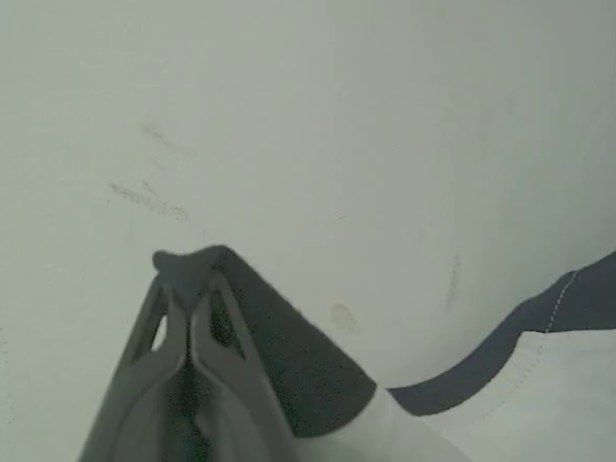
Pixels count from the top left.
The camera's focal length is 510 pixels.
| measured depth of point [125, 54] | 18.6 cm. |
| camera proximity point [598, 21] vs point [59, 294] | Point [59, 294]. |
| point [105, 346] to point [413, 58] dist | 17.5 cm. |
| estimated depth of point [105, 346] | 17.5 cm. |
